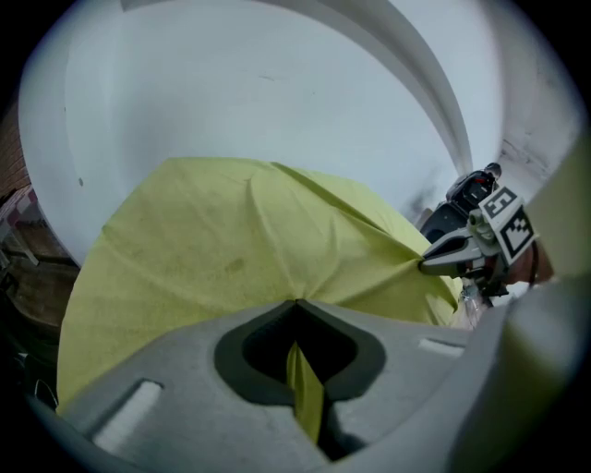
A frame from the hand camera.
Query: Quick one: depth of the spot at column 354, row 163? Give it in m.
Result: In this image, the depth of the spot at column 354, row 163 is roughly 0.647 metres.
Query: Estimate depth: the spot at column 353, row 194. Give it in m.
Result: The camera is separated from the spot at column 353, row 194 by 0.457 metres.
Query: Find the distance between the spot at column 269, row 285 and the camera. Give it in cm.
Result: The camera is separated from the spot at column 269, row 285 by 14.3 centimetres.
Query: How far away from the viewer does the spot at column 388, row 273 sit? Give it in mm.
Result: The spot at column 388, row 273 has a depth from the camera of 205 millimetres.
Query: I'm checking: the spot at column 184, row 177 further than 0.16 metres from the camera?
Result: yes
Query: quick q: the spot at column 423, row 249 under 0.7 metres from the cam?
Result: yes
